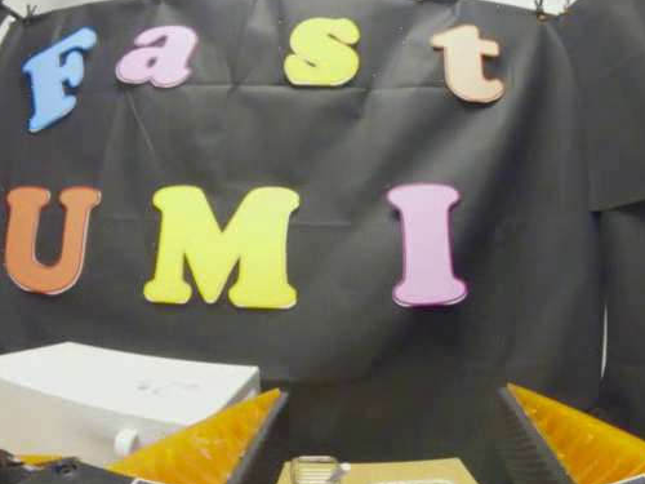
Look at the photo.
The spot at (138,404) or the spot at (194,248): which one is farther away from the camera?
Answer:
the spot at (194,248)
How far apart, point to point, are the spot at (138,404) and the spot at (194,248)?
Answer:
roughly 495 millimetres
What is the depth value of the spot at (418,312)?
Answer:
roughly 858 millimetres
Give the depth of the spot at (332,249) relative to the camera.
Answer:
roughly 898 millimetres
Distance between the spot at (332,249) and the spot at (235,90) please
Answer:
roughly 512 millimetres
